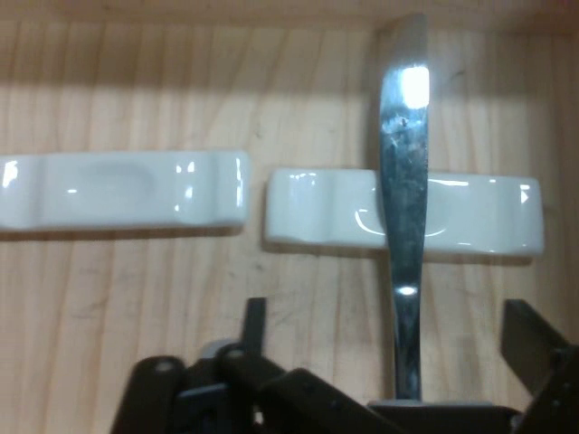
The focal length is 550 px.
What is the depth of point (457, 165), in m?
0.243
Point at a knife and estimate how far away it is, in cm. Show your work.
Position in the image: (404, 95)
Opposite edges: (383, 207), (426, 207)
Apparent size = 426 - 383 = 43 px
Actual size ≈ 1.8 cm
Depth = focal length × actual size / apparent size = 550 × 1.8 / 43 = 23.0 cm
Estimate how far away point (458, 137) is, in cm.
24.6
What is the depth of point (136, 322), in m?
0.231
